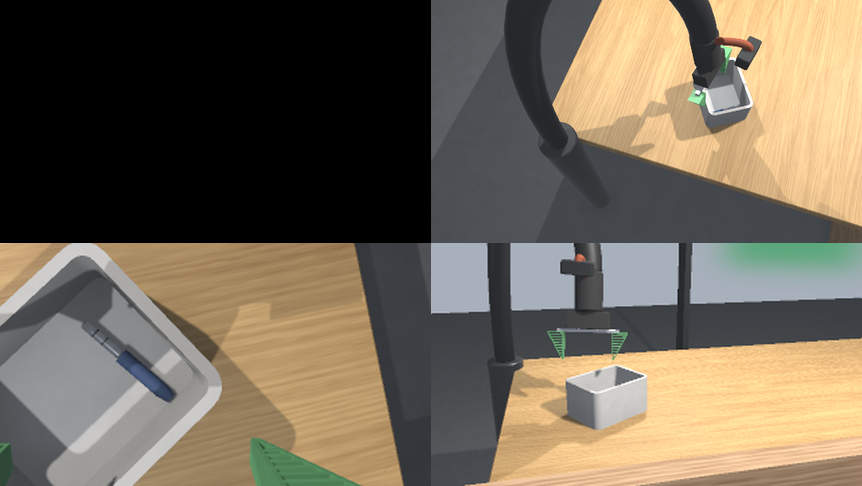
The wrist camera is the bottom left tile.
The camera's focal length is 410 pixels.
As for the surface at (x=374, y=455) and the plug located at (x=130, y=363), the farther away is the surface at (x=374, y=455).
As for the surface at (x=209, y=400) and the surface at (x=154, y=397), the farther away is the surface at (x=154, y=397).
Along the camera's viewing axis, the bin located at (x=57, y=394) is 250 mm out.
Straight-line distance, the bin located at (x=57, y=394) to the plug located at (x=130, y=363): 50 mm.
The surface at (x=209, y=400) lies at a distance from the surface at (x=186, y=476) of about 93 mm.
